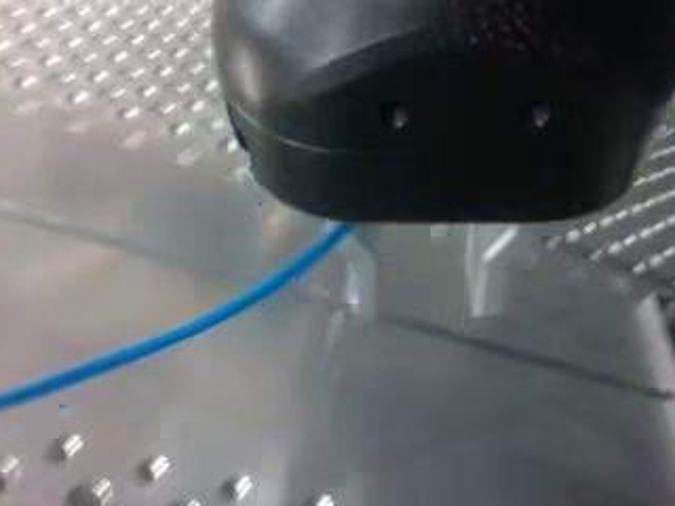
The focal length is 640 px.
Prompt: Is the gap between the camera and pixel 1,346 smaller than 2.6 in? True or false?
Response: false

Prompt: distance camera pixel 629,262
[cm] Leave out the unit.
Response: 27.1

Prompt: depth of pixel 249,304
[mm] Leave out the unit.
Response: 196

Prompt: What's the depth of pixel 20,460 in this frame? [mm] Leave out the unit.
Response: 145

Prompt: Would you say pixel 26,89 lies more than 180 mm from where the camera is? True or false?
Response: true

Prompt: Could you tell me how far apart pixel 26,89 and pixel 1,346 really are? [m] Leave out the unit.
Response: 0.126

